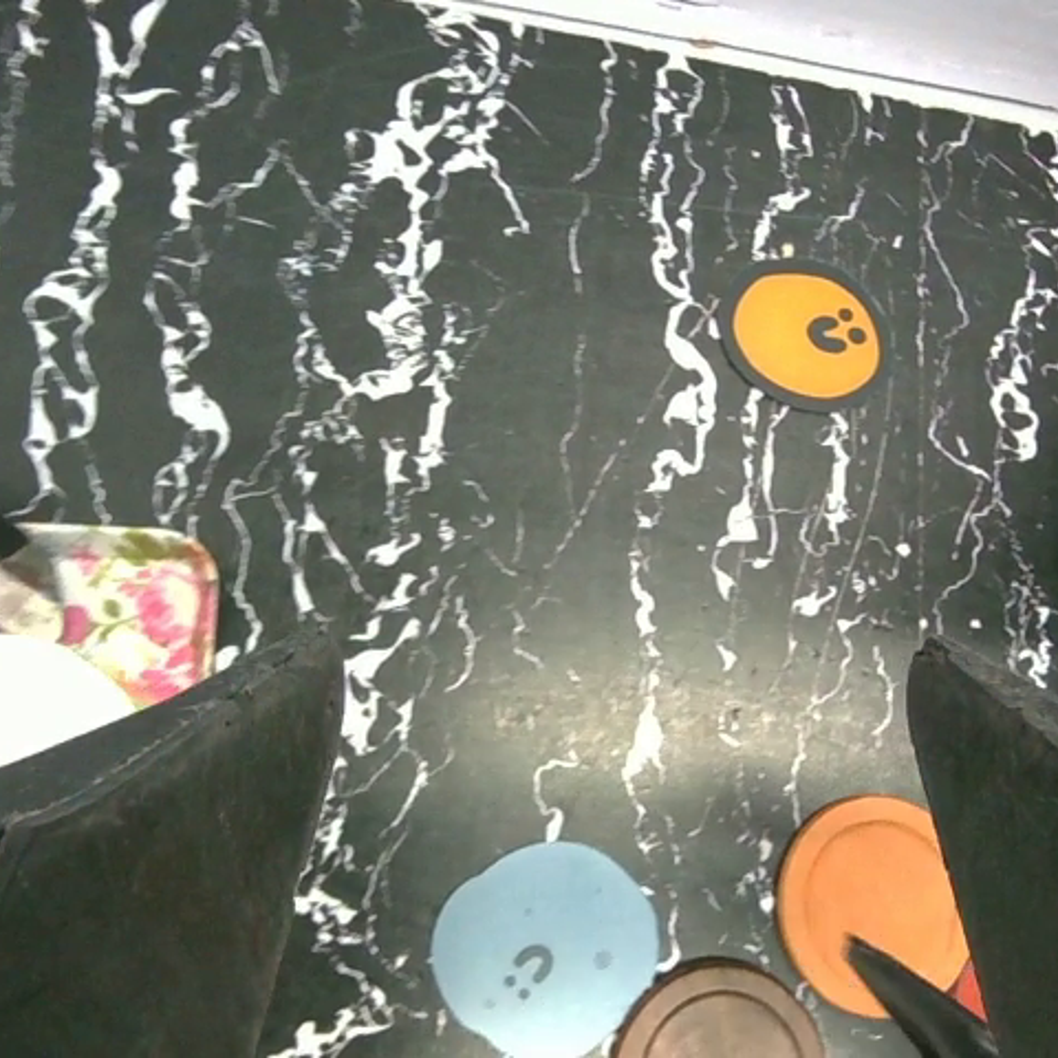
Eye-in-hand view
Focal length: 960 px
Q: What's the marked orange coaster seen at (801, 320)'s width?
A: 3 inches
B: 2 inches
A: A
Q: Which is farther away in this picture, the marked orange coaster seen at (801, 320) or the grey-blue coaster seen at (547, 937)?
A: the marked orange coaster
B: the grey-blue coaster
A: A
